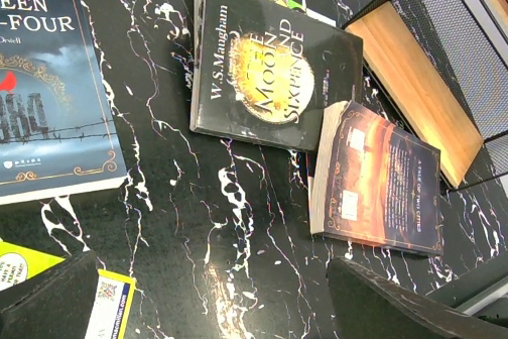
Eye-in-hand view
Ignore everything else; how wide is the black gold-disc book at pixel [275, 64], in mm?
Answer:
151 mm
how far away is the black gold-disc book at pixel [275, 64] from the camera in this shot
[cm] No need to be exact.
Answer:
41 cm
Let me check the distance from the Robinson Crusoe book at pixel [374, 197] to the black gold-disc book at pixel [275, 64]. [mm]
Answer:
188 mm
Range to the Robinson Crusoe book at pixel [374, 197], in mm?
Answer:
454 mm
